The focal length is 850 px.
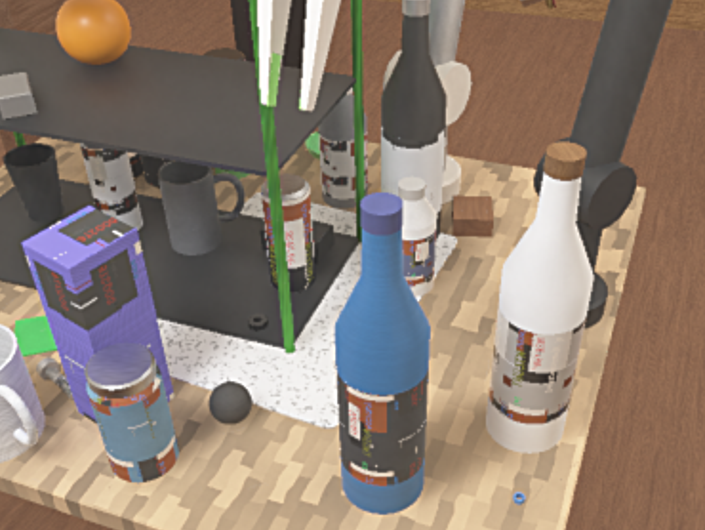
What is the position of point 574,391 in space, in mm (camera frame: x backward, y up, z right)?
(-864, -131, 229)

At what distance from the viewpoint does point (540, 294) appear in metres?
0.690

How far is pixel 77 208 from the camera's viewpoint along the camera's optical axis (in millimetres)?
1162

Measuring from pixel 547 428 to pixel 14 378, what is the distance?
1.633ft

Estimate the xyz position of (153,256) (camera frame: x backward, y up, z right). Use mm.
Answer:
(-1066, 10, -249)

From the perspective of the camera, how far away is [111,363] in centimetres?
73.0

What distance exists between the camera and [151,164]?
118.6 cm

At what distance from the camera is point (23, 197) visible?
3.651 ft

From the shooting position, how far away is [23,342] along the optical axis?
3.105 ft

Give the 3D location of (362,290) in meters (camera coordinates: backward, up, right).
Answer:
(-0.631, -0.020, 0.008)

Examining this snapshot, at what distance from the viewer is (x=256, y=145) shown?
0.838 metres

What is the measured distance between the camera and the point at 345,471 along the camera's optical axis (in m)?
0.740

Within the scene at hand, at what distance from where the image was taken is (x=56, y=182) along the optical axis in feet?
3.673
